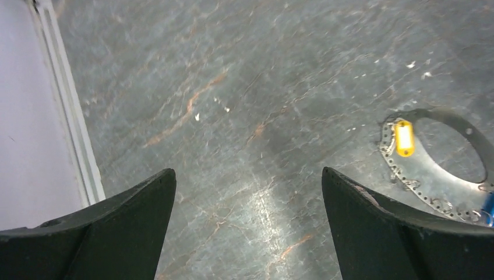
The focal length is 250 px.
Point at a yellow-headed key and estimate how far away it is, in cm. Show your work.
Location: (403, 129)
Endpoints: (403, 120), (406, 156)
Size in the image = √((406 − 403)² + (156 − 120)²) = 36 px
True size ≈ 4.9 cm
Depth = focal length × true size / size in the image = 250 × 4.9 / 36 = 34.0 cm
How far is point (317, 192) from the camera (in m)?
0.357
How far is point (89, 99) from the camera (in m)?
0.406
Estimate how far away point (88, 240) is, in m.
0.069
